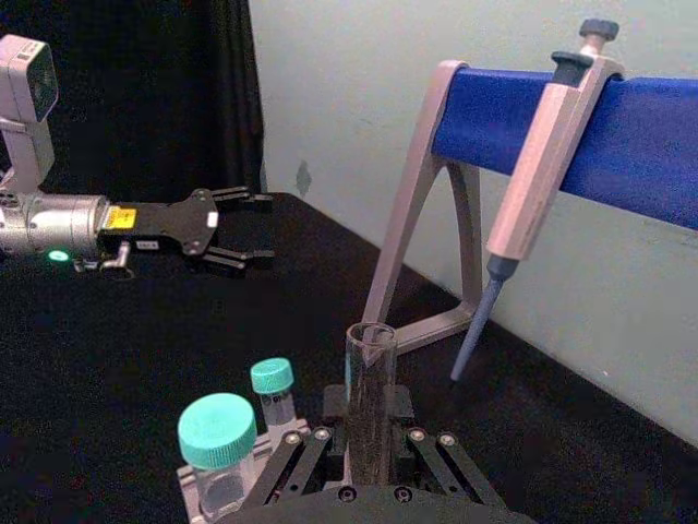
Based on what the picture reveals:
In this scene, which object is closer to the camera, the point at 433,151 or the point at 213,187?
the point at 433,151

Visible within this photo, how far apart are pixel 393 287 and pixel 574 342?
18.8cm

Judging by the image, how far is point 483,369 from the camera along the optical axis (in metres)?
0.418

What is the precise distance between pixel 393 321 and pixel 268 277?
7.38 inches

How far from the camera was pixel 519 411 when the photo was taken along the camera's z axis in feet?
1.209

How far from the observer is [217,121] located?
968 millimetres

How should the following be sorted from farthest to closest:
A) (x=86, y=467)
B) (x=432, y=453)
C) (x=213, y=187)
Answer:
(x=213, y=187) > (x=86, y=467) > (x=432, y=453)

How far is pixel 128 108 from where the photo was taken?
0.861m

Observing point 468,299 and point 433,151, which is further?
point 468,299

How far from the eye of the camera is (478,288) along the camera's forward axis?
0.463 m

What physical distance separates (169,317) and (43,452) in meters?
0.190

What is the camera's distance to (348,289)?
0.555 meters

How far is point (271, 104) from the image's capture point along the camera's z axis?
910 mm

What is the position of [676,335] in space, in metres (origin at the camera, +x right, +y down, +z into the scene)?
(0.262, 0.058, 0.338)

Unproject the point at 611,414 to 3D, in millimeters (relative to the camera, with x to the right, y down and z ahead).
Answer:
(228, 131, 366)

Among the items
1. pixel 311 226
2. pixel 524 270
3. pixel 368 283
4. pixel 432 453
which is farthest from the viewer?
pixel 311 226

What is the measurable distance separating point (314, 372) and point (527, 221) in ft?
0.806

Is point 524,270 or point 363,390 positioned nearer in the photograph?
point 363,390

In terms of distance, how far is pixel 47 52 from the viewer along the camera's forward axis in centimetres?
28.4

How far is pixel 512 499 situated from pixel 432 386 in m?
0.118

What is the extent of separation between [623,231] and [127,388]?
0.451 m

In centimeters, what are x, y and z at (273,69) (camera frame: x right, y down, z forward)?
(-14.8, -39.0, 86.4)

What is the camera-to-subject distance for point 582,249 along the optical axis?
38.8 cm
